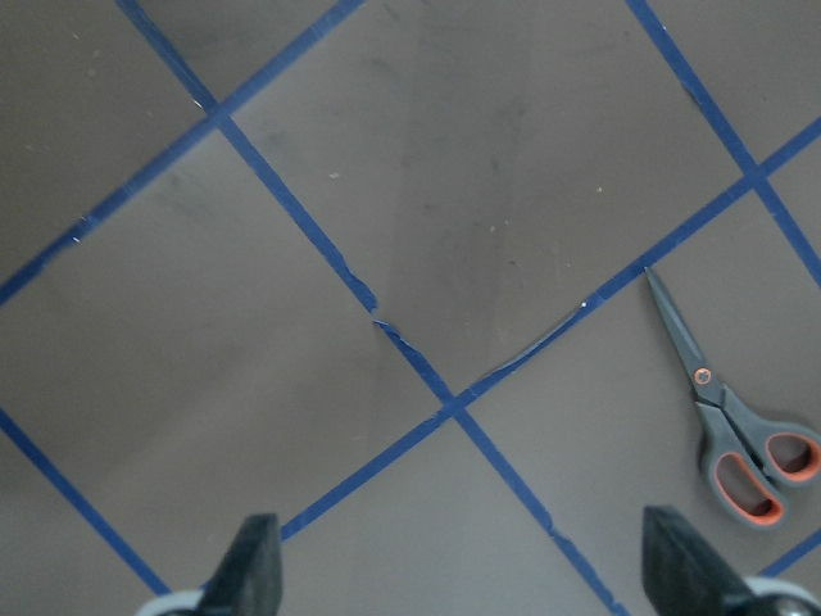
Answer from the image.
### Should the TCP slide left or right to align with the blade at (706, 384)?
right

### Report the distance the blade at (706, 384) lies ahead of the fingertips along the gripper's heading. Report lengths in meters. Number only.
0.230

